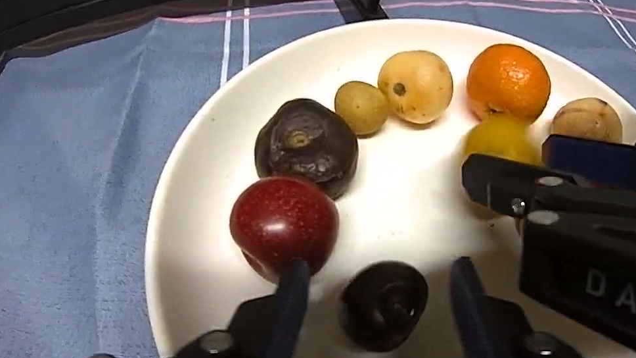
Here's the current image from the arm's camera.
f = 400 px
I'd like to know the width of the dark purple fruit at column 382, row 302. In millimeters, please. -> 27
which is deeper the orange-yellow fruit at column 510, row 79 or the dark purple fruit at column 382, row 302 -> orange-yellow fruit
